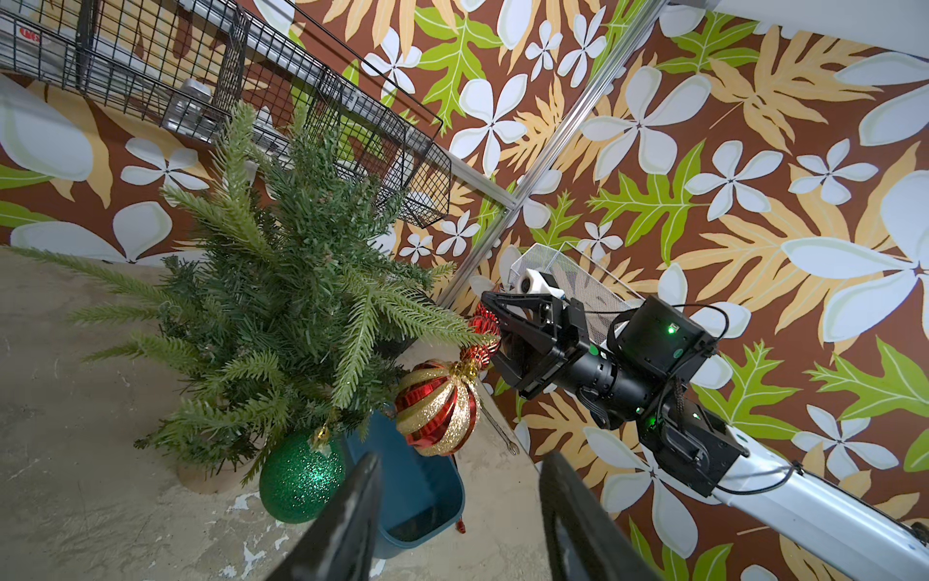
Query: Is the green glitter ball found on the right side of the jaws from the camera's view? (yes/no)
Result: No
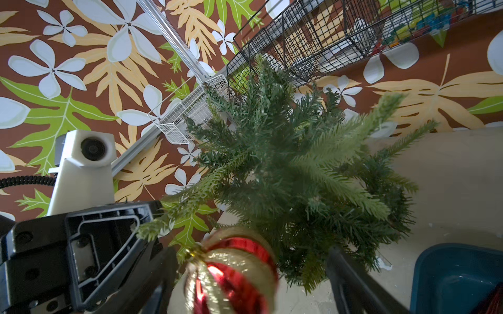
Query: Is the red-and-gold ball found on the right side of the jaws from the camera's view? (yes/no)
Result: No
